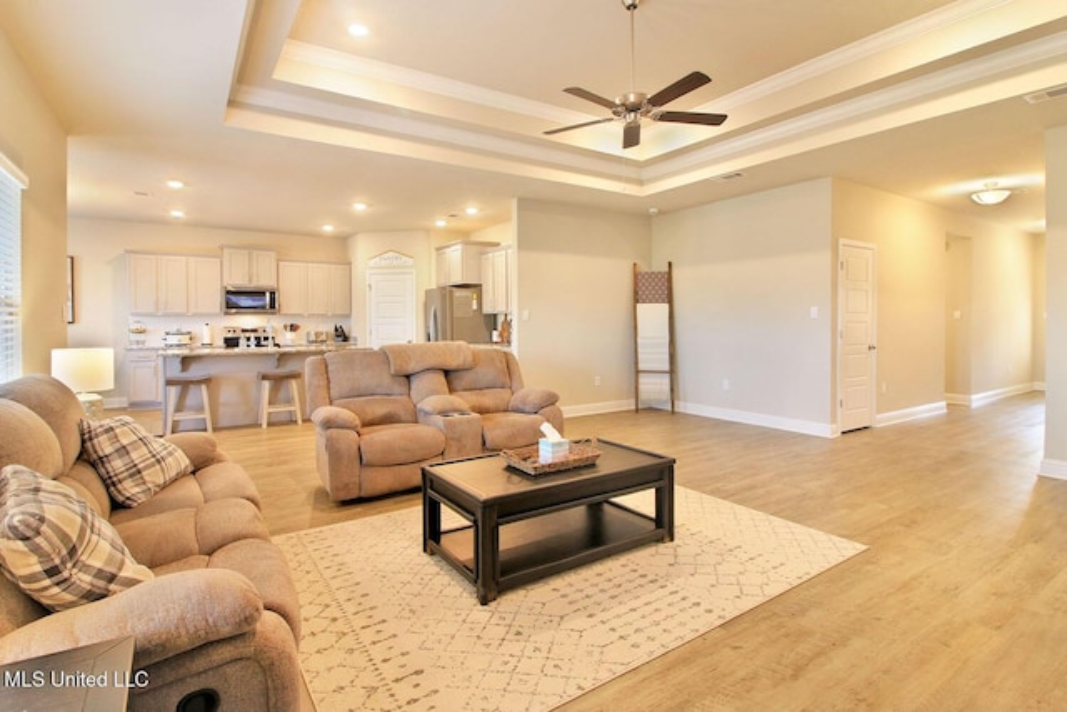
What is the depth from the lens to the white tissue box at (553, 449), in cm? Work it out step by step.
Edges: (537, 449), (569, 449)
Real size across the line of sight ~ 16.3 cm
Apparent size = 569 - 537 = 32 px
Focal length ~ 560 px
Depth = focal length * real size / apparent size = 560 * 16.3 / 32 = 285.2 cm
